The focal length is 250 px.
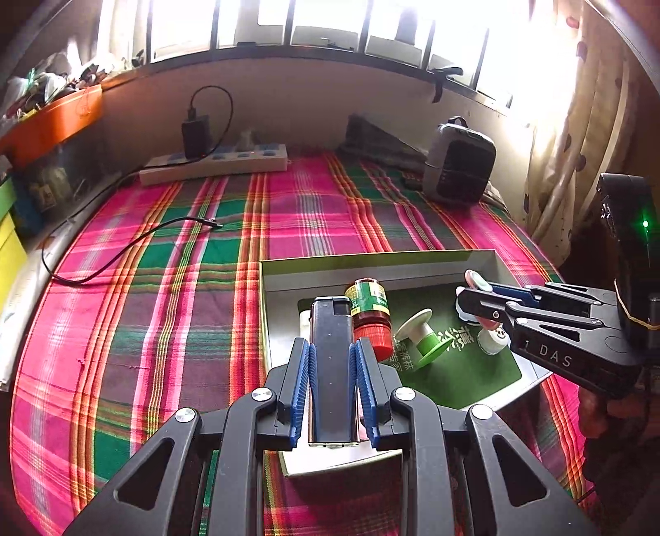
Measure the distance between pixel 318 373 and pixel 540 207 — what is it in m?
0.634

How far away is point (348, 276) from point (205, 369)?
0.136 meters

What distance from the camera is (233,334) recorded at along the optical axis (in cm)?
17.8

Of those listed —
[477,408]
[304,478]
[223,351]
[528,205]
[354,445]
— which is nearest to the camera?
[477,408]

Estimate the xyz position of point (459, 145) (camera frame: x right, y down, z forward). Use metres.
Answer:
(0.192, -0.199, 0.301)

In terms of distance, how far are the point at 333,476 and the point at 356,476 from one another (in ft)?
0.047

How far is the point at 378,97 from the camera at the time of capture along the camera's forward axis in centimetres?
39.9

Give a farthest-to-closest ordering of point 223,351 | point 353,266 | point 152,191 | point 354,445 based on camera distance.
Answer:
point 152,191 → point 353,266 → point 223,351 → point 354,445

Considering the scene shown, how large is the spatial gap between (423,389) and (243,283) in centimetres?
16.9

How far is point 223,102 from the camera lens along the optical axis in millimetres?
356

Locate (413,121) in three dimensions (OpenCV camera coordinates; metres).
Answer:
(0.177, -0.336, 0.441)

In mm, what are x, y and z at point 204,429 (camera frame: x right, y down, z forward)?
(-39, 46, 62)

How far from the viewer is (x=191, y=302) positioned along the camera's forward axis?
191 millimetres

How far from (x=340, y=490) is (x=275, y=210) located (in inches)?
11.16

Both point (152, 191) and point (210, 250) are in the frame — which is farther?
point (152, 191)

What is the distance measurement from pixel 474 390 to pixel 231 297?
213mm

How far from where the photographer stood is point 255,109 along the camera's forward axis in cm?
38.0

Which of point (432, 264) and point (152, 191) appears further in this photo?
point (152, 191)

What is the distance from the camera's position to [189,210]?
28.1cm

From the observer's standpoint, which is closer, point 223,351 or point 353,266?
point 223,351

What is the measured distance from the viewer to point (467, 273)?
18.0 centimetres

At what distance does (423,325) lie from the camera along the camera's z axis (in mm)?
173

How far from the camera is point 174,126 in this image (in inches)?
13.98
